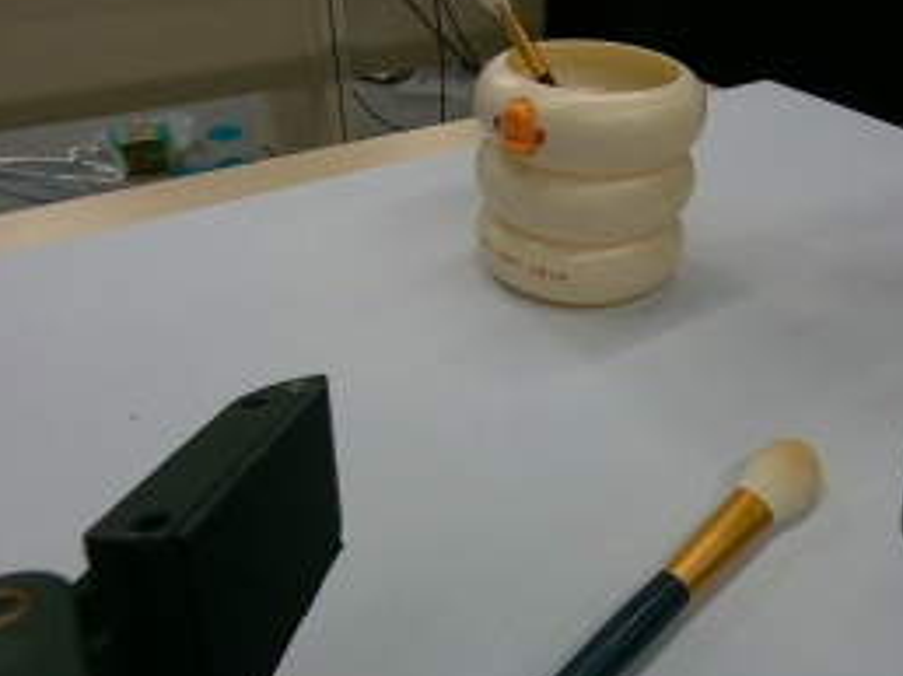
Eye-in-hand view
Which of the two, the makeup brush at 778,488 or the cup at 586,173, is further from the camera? the cup
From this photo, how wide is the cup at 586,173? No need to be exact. 10 cm
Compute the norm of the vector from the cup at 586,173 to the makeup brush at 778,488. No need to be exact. 15 cm
